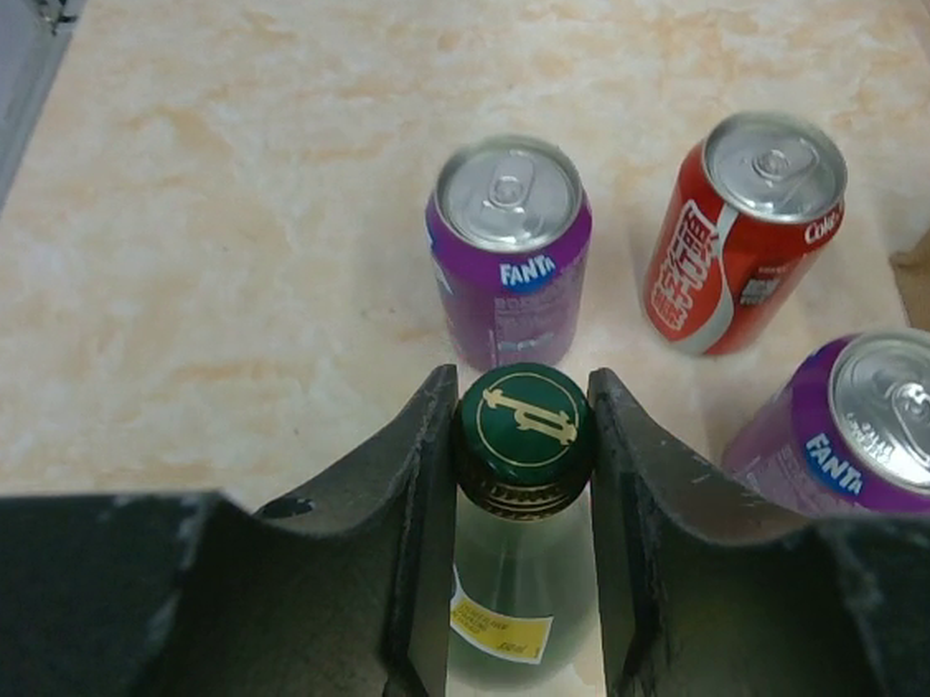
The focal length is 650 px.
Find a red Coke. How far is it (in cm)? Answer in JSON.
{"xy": [747, 228], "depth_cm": 23.6}
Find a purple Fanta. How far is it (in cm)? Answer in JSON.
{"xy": [508, 244], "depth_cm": 22.8}
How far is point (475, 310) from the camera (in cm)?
25.7
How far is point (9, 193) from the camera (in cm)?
37.9
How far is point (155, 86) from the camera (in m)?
0.420
